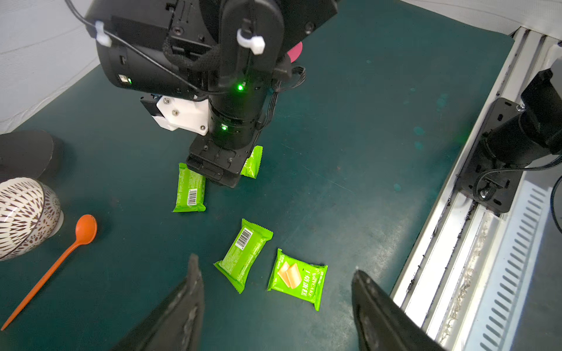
Input: How much lateral travel brings the tool tip in line with the picture-side packet seen at (297, 279)?
Output: The left/right gap between the gripper fingers and the picture-side packet seen at (297, 279) measures 27 mm to the right.
Input: How far does the camera sit from the picture-side packet seen at (297, 279)?
Output: The distance between the lens and the picture-side packet seen at (297, 279) is 264 mm.
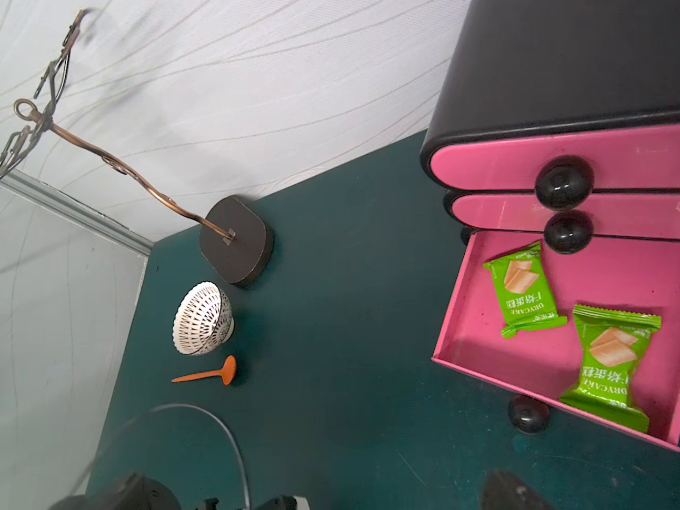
Input: How much lateral travel brings the tool tip in line with the bottom pink drawer seen at (481, 338)?
Output: The left/right gap between the gripper fingers and the bottom pink drawer seen at (481, 338) measures 172 mm to the right.
Input: How far does the camera sit from the bottom pink drawer seen at (481, 338)?
Output: The distance between the lens and the bottom pink drawer seen at (481, 338) is 354 mm.
